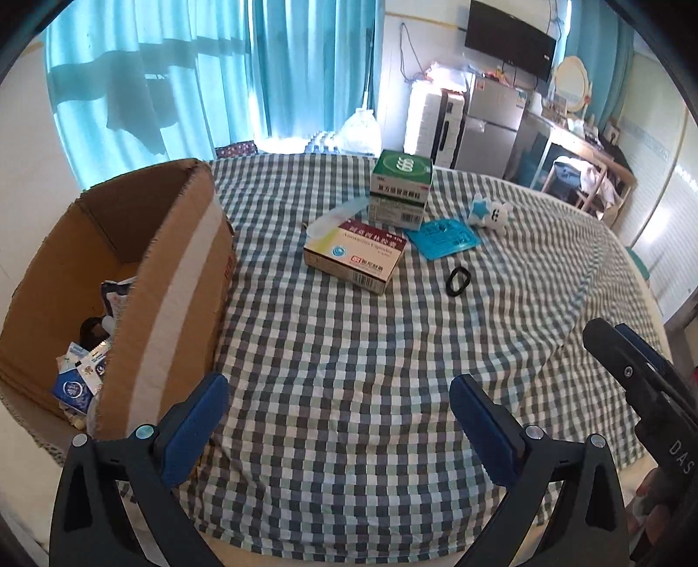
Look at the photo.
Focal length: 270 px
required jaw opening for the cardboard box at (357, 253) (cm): 9.2
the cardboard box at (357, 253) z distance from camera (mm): 303
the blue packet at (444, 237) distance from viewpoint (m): 0.347
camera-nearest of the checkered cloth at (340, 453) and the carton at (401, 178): checkered cloth
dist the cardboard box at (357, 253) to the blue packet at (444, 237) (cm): 13.8
